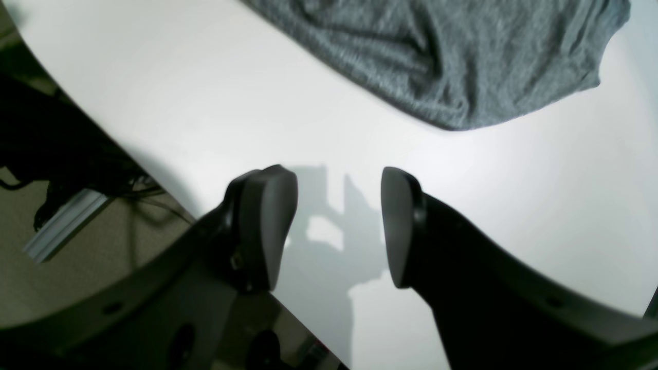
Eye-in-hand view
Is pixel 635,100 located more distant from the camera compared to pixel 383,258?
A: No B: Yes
B
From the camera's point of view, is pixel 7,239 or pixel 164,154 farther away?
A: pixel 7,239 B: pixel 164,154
A
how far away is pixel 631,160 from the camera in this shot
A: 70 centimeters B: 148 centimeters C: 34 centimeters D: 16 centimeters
C
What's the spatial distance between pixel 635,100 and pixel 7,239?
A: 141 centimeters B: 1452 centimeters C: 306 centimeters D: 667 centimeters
A
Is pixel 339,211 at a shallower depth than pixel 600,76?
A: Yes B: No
A
